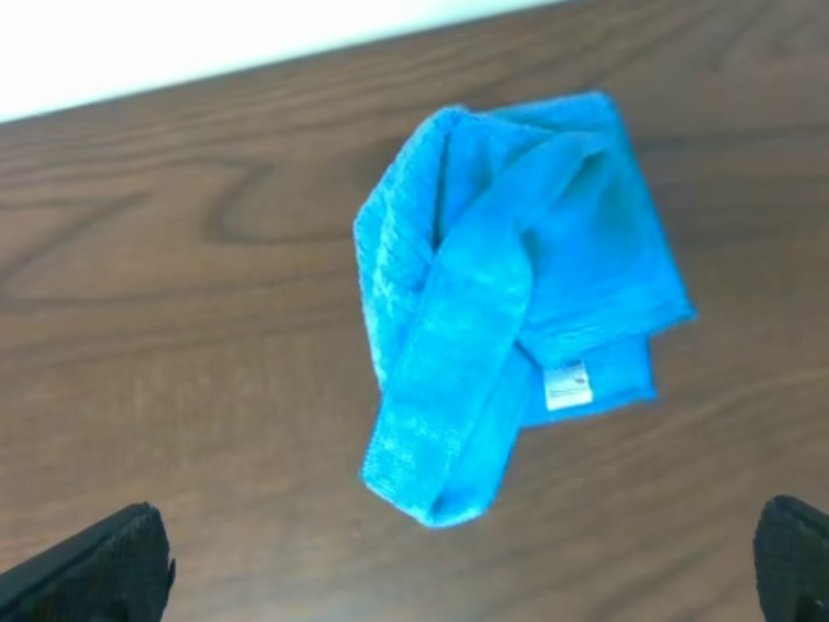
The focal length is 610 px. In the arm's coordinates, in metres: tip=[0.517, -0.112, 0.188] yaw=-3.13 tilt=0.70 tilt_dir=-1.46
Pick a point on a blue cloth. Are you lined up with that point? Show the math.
Blue cloth: at (523, 286)
Spot straight below the gripper: (484, 513)
Error right in the image ≈ 0.018 m
Error up in the image ≈ 0.097 m
Image right, in the arm's axes = (cos(yaw), sin(yaw)) = (cos(-3.13), sin(-3.13)) = (-1.000, -0.012)
Image up, in the arm's axes = (-sin(yaw), cos(yaw)) = (0.012, -1.000)
Move = error right × image right + error up × image up = 0.018 × (-1.000, -0.012) + 0.097 × (0.012, -1.000) = (-0.017, -0.097) m
Target = tip + move = (0.517, -0.112) + (-0.017, -0.097) = (0.500, -0.209) m
Distance to move = √((-0.017)² + (-0.097)²) = 0.098 m
Lined up (within 0.02 m)? 0.098 ≥ 0.02, so no
